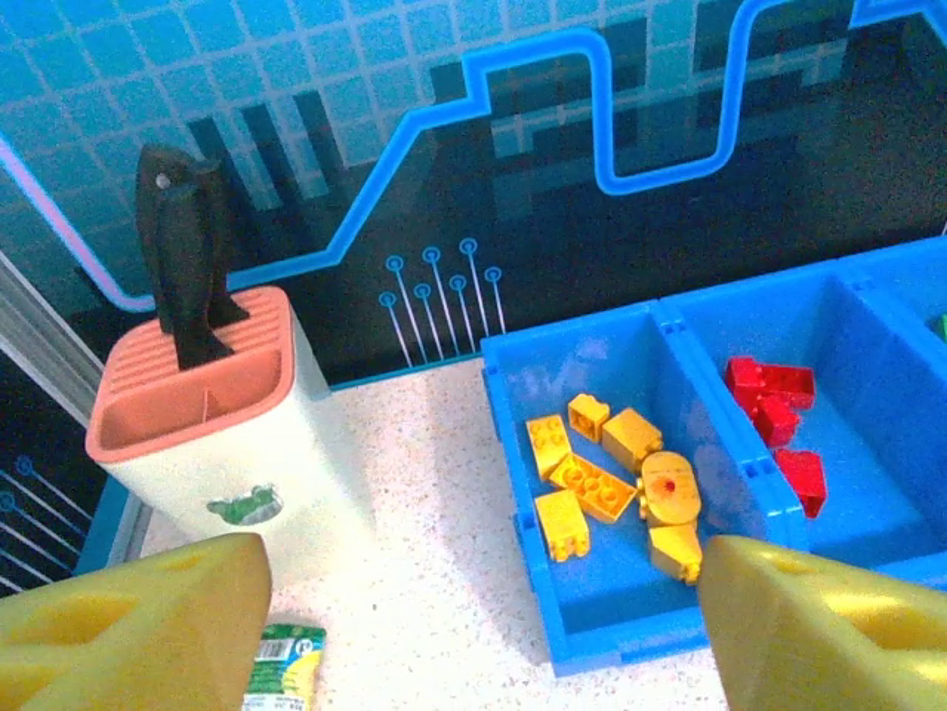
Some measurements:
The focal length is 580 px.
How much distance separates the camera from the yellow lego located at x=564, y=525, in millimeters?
About 436 millimeters
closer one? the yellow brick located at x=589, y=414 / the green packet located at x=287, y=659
The green packet
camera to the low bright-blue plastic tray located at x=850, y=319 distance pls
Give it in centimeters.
About 45.5 centimeters
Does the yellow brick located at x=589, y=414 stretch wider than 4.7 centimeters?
Nope
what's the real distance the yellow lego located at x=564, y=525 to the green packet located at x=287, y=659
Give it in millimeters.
About 223 millimeters
